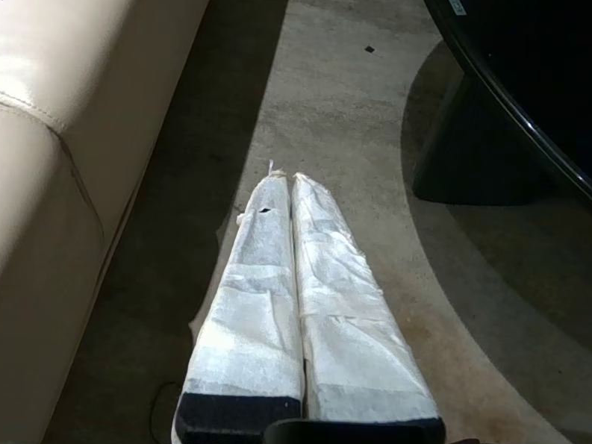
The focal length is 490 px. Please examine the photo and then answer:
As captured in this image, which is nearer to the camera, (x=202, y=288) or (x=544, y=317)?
(x=202, y=288)

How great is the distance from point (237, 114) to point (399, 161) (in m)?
0.307

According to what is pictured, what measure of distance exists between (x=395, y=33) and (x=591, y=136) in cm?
74.2

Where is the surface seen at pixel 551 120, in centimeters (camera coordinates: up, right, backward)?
(7.8, 19.3, -39.0)

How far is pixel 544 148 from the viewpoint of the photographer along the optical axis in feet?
1.242

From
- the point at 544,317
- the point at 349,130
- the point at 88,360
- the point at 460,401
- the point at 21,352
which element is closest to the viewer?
the point at 21,352

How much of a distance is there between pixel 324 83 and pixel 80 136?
0.662 m

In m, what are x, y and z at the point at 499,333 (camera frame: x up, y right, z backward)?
(-0.172, 0.307, -0.776)

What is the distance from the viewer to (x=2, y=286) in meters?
0.288

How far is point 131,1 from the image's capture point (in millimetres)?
404

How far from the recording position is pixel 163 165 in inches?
31.66

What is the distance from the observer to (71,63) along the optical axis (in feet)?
1.154

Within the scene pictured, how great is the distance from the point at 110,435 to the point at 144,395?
64 millimetres

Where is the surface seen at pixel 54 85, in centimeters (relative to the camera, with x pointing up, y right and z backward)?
(10.2, -18.1, -34.0)

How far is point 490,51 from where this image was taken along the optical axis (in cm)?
41.6

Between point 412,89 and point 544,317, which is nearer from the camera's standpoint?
point 544,317

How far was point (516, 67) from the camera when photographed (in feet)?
1.353

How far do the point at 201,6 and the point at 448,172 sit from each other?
0.451m

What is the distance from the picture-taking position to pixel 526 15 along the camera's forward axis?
447mm

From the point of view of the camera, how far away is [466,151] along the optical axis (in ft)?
2.320

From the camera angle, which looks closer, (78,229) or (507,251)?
(78,229)

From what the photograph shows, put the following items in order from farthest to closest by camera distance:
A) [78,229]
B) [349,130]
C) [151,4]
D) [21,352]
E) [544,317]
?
[349,130], [544,317], [151,4], [78,229], [21,352]

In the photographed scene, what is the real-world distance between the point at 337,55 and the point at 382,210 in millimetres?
359
